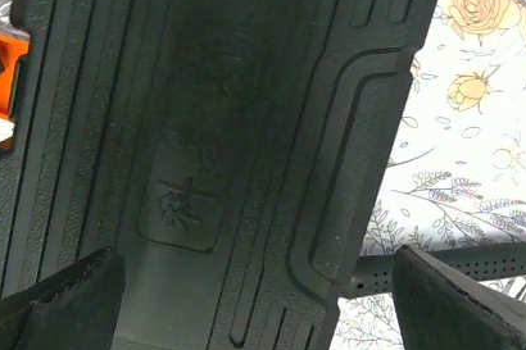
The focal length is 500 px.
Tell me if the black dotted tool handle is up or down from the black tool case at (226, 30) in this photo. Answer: down
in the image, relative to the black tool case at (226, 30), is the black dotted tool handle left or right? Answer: right
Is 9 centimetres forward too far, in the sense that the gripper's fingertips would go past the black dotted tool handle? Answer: yes
